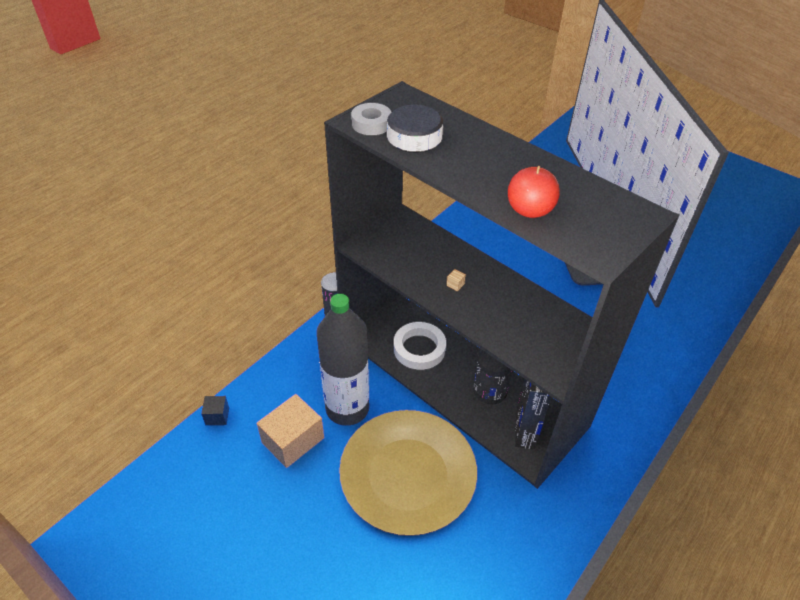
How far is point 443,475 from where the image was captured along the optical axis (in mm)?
1209

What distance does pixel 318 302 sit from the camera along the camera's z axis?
2.326 meters

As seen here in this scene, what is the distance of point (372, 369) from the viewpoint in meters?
1.378

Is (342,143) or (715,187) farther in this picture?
(715,187)

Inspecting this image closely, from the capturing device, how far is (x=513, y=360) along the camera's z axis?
1057 mm

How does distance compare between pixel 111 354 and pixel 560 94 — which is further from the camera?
pixel 560 94

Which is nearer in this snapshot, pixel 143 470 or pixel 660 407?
pixel 143 470

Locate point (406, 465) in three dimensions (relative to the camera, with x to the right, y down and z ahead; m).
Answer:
(0.012, 0.308, 1.222)

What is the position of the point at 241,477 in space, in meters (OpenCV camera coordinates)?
(-0.290, 0.325, 1.205)

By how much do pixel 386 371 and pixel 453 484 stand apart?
0.935 feet

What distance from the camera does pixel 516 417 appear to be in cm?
128.6

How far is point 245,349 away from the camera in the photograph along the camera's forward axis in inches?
85.67

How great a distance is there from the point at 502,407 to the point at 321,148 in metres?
1.974

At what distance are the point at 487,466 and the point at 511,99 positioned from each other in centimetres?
248.1

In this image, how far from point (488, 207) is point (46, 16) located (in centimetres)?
341.4

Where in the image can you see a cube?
(215,410)

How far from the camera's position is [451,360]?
1.388 metres

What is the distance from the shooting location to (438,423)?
4.155 feet
